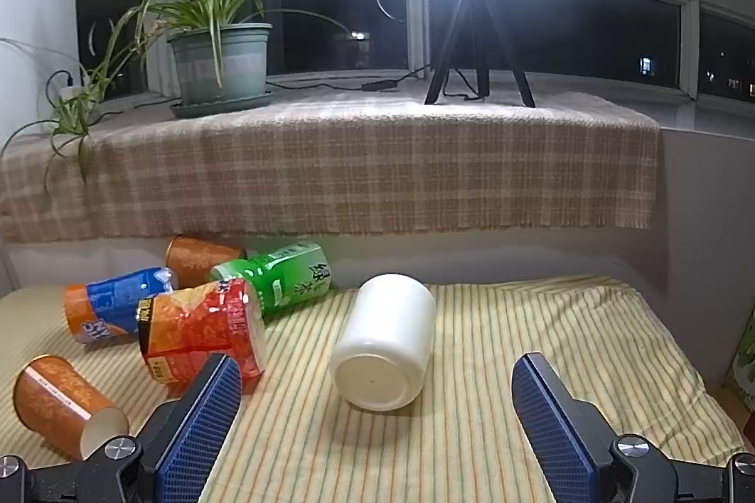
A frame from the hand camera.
**At a constant speed, which of the white cup at (383,349) or the green bottle at (292,275) would the camera reach later if heading straight for it?**
The green bottle

**Suppose you list the objects from nearest to farthest relative to the camera. Is the green bottle at (292,275) listed earlier than the orange metal cup at (59,403)?**
No

**Put a dot at the midpoint of the green bottle at (292,275) and the orange metal cup at (59,403): is the green bottle at (292,275) to the dot's right or left?**
Right

**To push the orange metal cup at (59,403) off the farther of the photo's left and right edges, which side of it do I poke, right or left?**
Left

**With a gradient filter shading the upper part of the frame, which of the orange metal cup at (59,403) or the green bottle at (292,275) receives heavier shading?**
The green bottle

